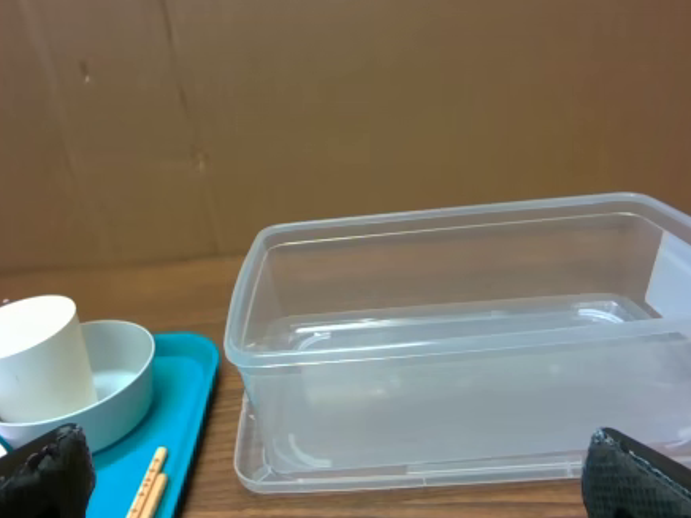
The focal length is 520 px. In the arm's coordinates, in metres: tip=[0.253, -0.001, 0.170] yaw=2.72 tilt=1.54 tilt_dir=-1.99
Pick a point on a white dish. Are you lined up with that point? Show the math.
White dish: pixel (119, 339)
Where the gripper would land if it went straight down: below the image
Offset right in the image ≈ -0.191 m
Offset up in the image ≈ 0.277 m
Image right, in the arm's axes = (cos(yaw), sin(yaw)) = (cos(2.72), sin(2.72)) = (-0.912, 0.409)
Image up, in the arm's axes = (-sin(yaw), cos(yaw)) = (-0.409, -0.912)
Move = offset right × image right + offset up × image up = -0.191 × (-0.912, 0.409) + 0.277 × (-0.409, -0.912) = (0.061, -0.331) m
New position = tip + move = (0.253, -0.001) + (0.061, -0.331) = (0.314, -0.332) m
Distance to move = √(0.061² + (-0.331)²) = 0.337 m
Lined up (within 0.02 m)? 0.337 ≥ 0.02, so no
